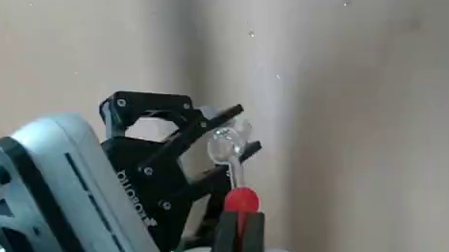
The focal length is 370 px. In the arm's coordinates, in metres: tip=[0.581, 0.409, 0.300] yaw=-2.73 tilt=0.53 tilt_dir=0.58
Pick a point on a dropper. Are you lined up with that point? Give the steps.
Dropper: at (241, 200)
Spot straight below the gripper: (392, 101)
Error right in the image ≈ -0.006 m
Error up in the image ≈ 0.009 m, ignoring height (the point only appears below the landing spot because of the viewpoint)
Image right, in the arm's axes = (cos(yaw), sin(yaw)) = (cos(-2.73), sin(-2.73)) = (-0.916, -0.400)
Image up, in the arm's axes = (-sin(yaw), cos(yaw)) = (0.400, -0.916)
Move = error right × image right + error up × image up = -0.006 × (-0.916, -0.400) + 0.009 × (0.400, -0.916) = (0.009, -0.006) m
New position = tip + move = (0.581, 0.409) + (0.009, -0.006) = (0.590, 0.403) m
Length of the move = √(0.009² + (-0.006)²) = 0.011 m
Lined up (within 0.02 m)? 0.011 < 0.02, so yes
